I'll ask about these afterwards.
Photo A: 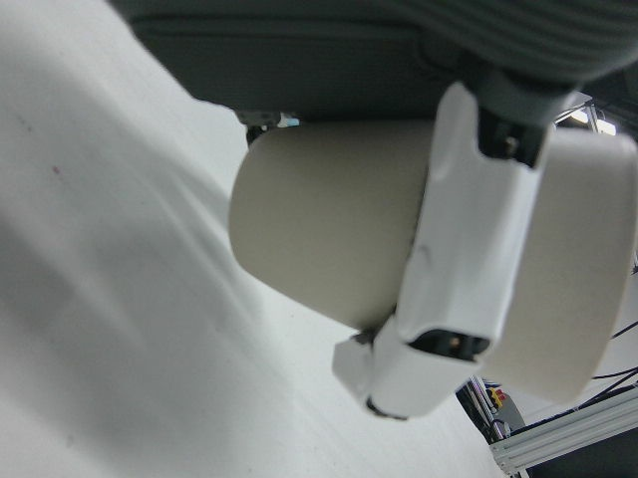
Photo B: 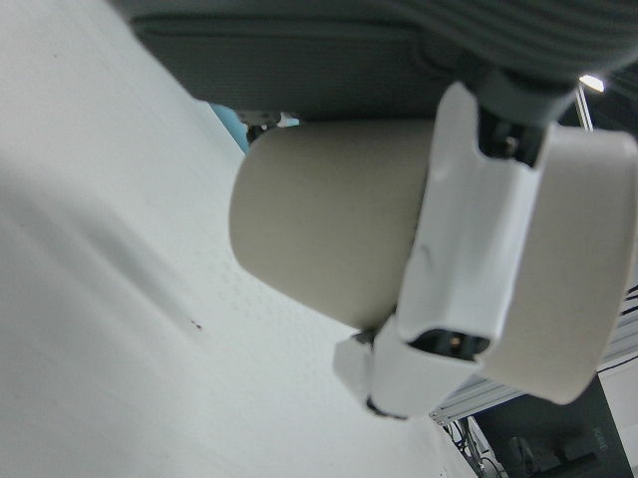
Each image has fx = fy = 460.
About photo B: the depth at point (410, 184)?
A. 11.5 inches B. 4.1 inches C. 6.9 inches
B
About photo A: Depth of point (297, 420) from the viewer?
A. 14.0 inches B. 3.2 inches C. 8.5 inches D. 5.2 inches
C
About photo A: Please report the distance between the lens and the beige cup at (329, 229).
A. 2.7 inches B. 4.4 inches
B
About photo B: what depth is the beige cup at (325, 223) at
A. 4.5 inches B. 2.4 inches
A
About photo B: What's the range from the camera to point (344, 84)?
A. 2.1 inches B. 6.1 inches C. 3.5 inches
C
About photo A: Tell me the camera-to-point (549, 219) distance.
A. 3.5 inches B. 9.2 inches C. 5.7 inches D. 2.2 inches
A
